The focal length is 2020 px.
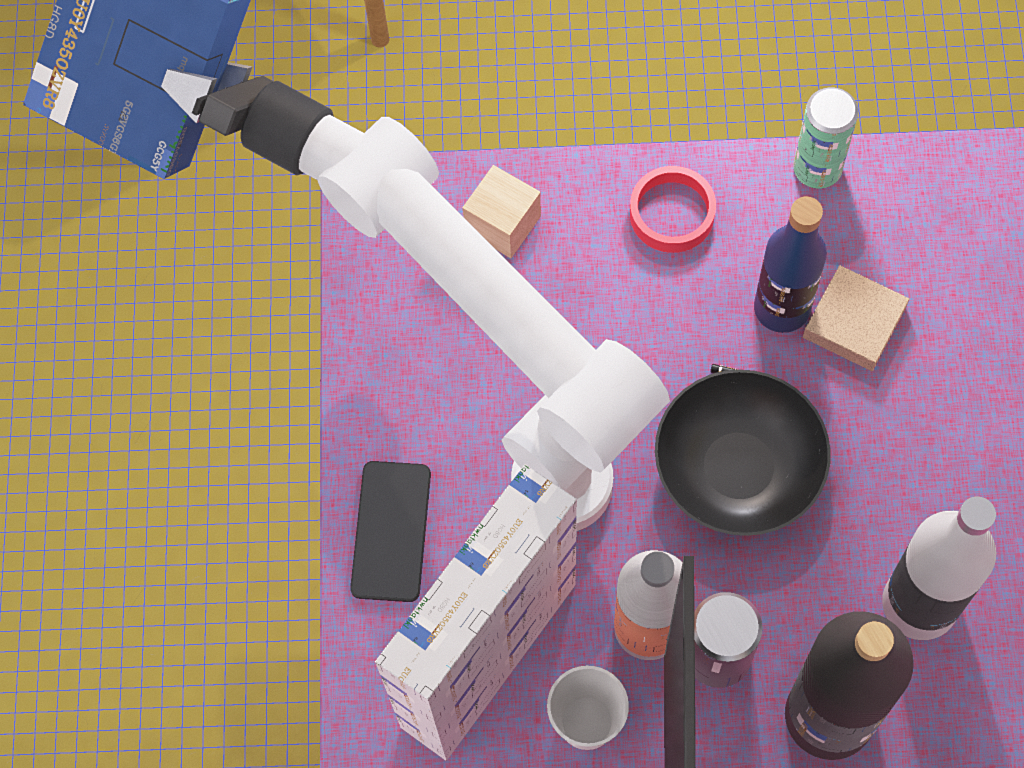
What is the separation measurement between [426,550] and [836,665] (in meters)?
0.49

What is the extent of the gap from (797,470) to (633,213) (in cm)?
32.7

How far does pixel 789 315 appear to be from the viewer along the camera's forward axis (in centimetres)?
207.5

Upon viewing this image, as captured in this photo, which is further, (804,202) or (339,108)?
(339,108)

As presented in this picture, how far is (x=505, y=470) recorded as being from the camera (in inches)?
81.58

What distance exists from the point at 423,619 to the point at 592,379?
0.821 feet

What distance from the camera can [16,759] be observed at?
2.70 m

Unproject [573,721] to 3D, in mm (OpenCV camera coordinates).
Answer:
(60, 329, 1974)

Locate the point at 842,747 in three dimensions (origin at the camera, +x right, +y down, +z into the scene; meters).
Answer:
(0.310, 0.341, 1.899)

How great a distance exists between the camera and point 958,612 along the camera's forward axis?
1.92 meters

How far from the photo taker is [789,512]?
202.1 centimetres

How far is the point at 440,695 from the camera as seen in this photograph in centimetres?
174.0

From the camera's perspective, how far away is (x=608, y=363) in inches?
67.87

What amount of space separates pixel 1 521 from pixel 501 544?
1.28m

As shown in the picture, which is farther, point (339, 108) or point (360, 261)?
point (339, 108)

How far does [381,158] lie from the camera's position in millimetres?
1881

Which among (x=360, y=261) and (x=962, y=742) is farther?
(x=360, y=261)
